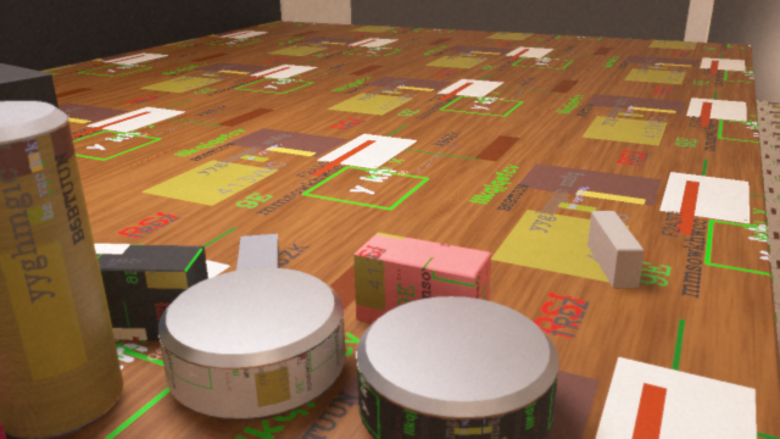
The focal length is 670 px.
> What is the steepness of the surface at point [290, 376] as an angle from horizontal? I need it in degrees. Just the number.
90
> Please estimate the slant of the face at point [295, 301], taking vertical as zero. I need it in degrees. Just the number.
90
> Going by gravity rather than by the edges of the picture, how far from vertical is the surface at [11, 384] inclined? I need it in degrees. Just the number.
0
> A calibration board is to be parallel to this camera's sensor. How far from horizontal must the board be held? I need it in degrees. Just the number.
67
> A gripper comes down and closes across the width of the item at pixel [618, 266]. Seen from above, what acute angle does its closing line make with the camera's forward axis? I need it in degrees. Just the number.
89
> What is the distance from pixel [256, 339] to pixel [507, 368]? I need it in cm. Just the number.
10.6
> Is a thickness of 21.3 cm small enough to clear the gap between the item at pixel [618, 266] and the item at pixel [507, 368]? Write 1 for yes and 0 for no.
0
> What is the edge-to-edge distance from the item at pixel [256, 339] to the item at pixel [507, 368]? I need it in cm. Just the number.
1.3
